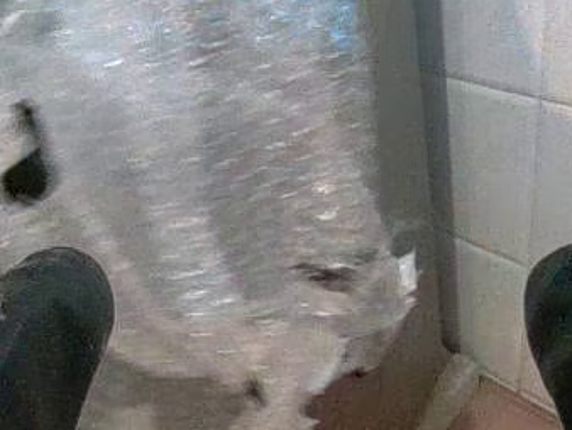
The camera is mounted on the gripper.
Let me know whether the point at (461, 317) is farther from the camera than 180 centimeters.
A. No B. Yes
A
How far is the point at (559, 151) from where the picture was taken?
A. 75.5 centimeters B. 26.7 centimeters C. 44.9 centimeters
A
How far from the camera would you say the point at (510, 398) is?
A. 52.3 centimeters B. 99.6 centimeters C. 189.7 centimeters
B
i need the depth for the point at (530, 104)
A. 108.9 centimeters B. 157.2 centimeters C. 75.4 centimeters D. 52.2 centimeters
C
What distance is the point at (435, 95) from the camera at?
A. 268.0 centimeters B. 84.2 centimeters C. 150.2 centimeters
B
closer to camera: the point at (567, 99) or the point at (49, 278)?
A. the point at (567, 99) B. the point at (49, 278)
B
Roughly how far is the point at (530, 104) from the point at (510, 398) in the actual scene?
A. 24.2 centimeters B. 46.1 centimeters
B
